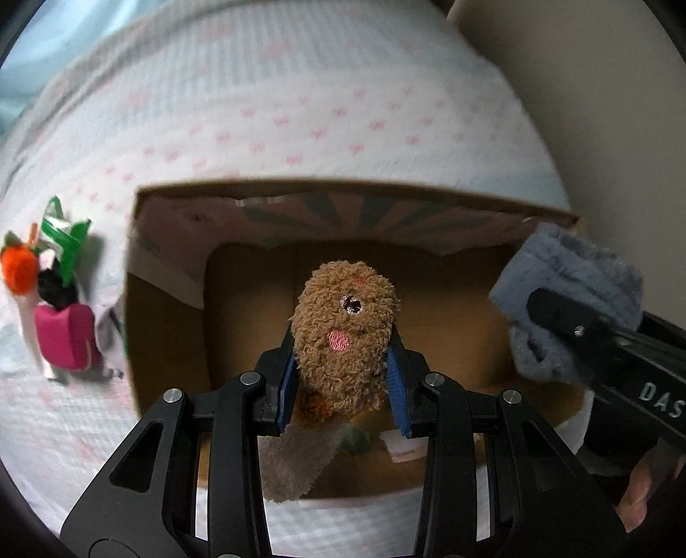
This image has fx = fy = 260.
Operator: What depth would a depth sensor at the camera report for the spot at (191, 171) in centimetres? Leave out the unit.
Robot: 21.2
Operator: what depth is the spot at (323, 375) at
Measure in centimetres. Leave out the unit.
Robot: 9.0
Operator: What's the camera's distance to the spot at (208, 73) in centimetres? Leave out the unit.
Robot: 22.6
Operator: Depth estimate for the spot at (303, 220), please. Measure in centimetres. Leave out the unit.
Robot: 15.8
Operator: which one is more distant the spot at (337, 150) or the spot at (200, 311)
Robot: spot at (337, 150)
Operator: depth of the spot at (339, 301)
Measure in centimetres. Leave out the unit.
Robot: 10.1
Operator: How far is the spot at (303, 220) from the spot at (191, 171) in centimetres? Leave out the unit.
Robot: 14.8
